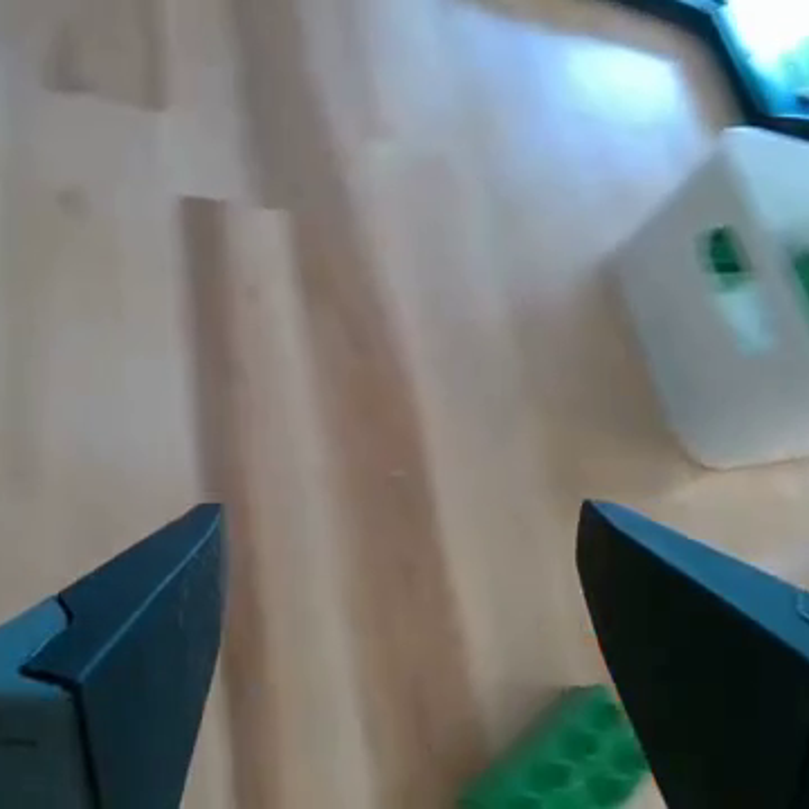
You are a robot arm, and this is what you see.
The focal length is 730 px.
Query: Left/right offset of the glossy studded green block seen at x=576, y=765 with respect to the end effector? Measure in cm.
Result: 6.4 cm right
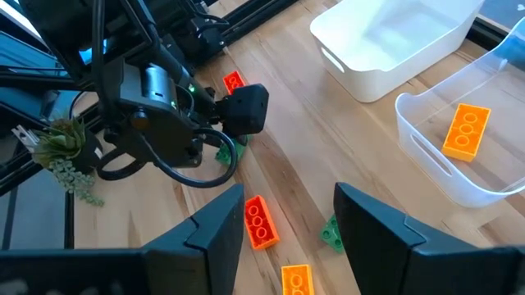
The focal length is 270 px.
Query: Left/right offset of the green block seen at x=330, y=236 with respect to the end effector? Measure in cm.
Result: 6.5 cm right
